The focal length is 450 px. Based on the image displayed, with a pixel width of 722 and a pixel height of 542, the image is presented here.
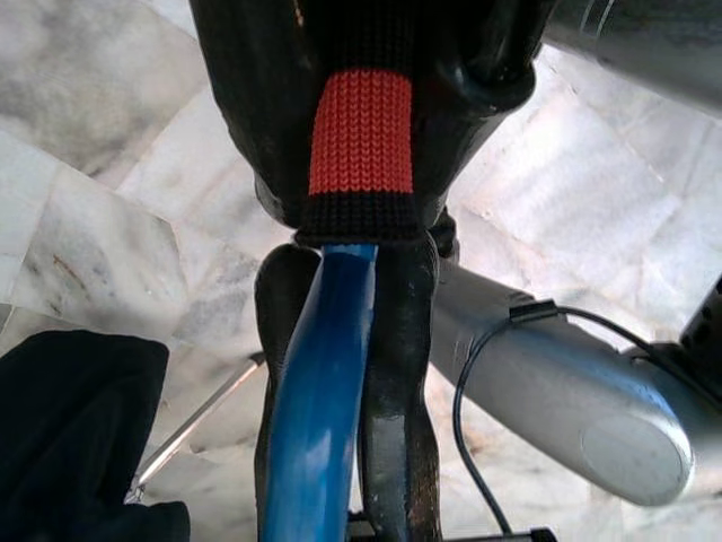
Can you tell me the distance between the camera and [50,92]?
0.741m

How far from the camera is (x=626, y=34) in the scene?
0.808ft

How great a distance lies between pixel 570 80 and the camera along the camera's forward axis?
78.6 centimetres

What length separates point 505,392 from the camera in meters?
0.296

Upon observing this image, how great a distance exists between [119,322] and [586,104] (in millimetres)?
1002

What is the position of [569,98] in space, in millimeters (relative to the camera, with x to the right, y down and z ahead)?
(368, -317, 802)

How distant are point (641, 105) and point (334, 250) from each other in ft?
3.147

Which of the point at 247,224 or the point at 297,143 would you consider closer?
the point at 297,143

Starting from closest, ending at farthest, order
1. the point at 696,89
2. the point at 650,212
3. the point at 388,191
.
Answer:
the point at 388,191 → the point at 696,89 → the point at 650,212

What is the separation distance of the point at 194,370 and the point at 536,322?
3.013ft

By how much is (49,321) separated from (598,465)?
1.029 metres

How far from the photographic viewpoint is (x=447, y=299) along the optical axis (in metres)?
0.349

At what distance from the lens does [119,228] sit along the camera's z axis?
850 millimetres

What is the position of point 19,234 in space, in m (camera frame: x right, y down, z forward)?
(-0.641, -0.081, 0.845)

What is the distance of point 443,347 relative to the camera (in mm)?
338

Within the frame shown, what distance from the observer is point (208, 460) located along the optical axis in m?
1.202

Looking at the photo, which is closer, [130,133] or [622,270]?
[130,133]

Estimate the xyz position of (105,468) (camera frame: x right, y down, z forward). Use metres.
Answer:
(-0.359, 0.267, 0.632)

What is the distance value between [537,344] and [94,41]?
802 mm

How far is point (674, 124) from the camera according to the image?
849 mm

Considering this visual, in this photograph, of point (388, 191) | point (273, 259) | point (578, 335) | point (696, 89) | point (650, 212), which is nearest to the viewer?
point (388, 191)

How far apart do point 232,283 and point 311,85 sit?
0.923 meters
